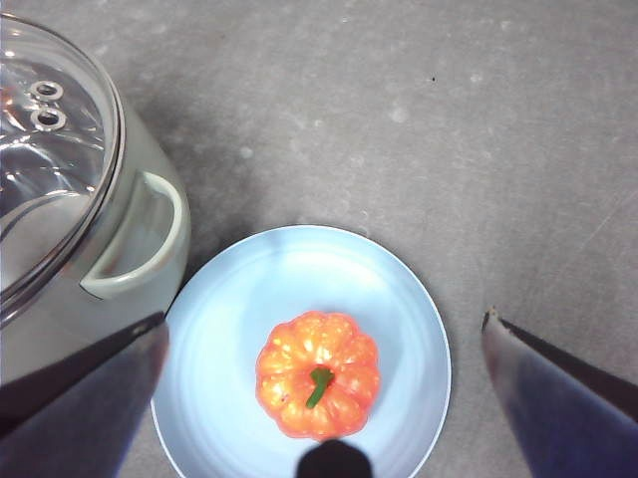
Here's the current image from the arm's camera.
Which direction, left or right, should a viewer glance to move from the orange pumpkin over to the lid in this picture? Left
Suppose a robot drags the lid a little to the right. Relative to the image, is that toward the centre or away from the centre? Toward the centre
